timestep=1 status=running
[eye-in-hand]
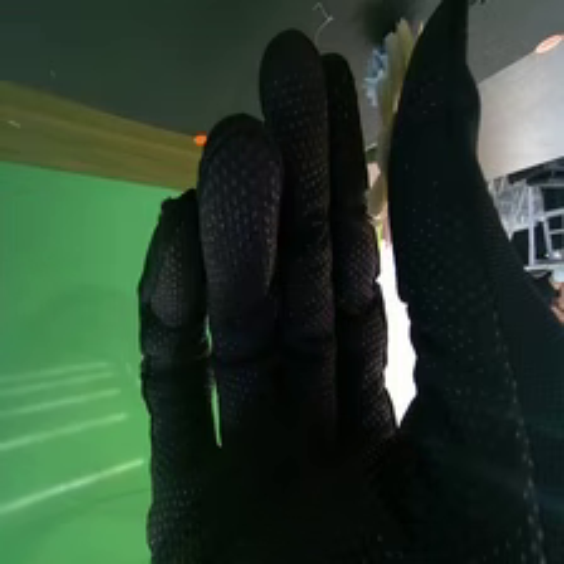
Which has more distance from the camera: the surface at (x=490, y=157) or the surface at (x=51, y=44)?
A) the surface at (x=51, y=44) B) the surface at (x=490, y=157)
B)
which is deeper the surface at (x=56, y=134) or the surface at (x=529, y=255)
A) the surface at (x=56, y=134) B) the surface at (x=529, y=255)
B)
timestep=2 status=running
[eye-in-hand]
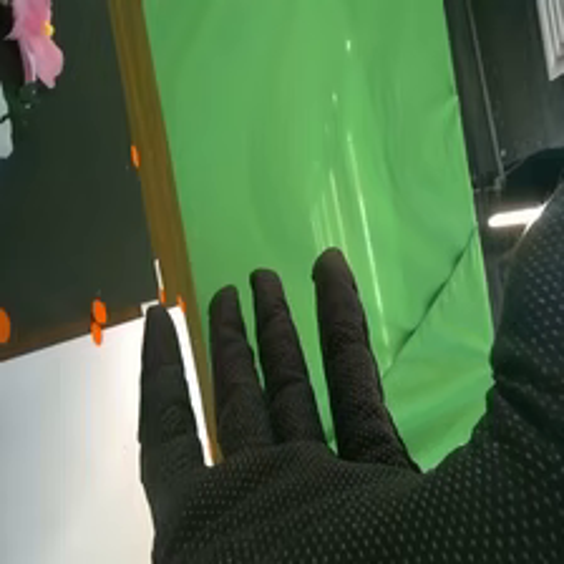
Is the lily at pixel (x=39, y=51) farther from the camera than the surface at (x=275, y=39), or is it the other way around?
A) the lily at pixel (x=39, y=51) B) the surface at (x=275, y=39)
B)
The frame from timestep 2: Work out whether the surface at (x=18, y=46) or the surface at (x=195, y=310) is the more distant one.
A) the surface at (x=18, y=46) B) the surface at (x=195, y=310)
B)
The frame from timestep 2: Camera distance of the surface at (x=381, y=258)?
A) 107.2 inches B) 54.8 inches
B)
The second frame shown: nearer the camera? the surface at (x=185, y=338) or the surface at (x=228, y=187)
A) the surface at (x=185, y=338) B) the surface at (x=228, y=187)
A)
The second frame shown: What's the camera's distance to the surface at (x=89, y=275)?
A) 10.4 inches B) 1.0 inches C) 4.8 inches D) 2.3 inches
A)
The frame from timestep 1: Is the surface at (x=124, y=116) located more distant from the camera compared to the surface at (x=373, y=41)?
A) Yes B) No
A)
